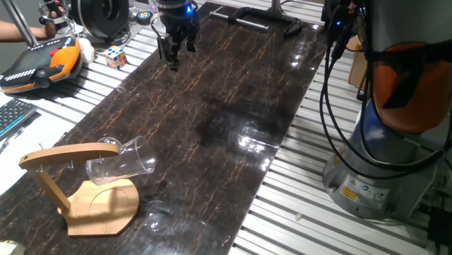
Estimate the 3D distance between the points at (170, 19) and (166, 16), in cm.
1.1
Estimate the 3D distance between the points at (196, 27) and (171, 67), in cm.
12.4
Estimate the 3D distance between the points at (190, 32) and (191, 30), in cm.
0.7
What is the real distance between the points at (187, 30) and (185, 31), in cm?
1.1
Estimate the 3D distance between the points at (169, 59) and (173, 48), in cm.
3.0
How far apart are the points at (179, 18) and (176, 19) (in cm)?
0.6
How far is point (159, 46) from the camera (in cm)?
73.1
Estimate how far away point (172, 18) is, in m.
0.705
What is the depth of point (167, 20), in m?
0.713
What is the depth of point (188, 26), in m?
0.763
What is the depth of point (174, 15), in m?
0.699
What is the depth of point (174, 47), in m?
0.756
